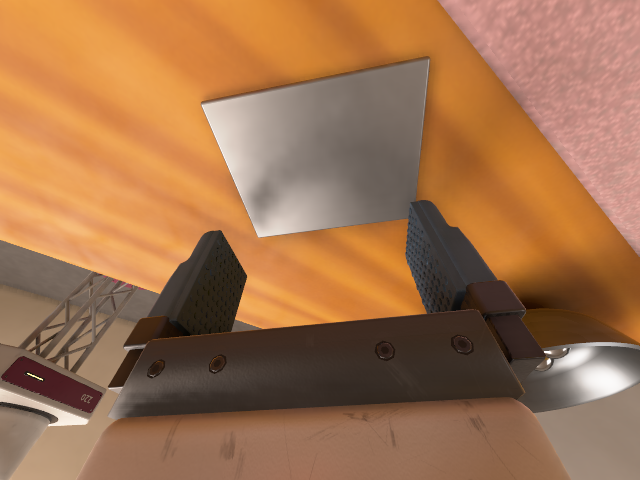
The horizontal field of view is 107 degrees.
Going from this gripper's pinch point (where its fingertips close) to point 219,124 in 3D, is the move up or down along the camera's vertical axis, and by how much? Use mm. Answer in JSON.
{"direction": "up", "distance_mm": 56}

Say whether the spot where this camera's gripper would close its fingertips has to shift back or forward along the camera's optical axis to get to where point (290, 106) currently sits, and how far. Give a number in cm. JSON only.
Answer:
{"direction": "back", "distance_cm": 2.4}

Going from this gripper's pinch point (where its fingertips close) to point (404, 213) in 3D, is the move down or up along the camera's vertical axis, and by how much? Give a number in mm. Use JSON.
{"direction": "up", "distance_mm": 18}

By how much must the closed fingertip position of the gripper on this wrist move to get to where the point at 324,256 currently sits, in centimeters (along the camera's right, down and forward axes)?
(0.4, 1.0, 4.0)

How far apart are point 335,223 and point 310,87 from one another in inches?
2.88

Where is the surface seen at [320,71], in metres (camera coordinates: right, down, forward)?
(0.000, -0.071, 0.101)

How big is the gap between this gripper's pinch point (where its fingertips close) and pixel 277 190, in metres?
0.04

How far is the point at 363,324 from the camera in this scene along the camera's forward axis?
64mm

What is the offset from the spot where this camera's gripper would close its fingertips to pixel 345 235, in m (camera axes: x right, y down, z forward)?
(0.018, -0.005, 0.027)

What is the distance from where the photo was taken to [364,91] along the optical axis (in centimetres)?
10.3

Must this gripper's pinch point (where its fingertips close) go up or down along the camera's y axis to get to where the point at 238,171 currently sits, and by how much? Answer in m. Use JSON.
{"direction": "up", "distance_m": 0.038}

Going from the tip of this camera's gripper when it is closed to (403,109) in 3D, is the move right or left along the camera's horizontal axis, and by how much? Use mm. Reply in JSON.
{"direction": "right", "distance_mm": 39}

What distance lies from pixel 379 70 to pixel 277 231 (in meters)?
0.10

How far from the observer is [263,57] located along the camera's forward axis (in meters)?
0.10

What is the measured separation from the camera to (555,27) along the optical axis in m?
0.09

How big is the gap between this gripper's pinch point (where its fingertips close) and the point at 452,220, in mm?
88

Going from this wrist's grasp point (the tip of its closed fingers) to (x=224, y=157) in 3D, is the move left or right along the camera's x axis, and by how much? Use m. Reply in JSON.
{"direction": "left", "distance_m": 0.048}

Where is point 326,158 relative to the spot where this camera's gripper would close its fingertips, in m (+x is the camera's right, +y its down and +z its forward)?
(0.004, -0.044, -0.009)

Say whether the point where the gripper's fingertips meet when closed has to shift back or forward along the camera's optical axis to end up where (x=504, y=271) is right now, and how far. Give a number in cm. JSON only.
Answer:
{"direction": "forward", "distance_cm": 4.9}

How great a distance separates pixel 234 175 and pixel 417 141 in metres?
0.10
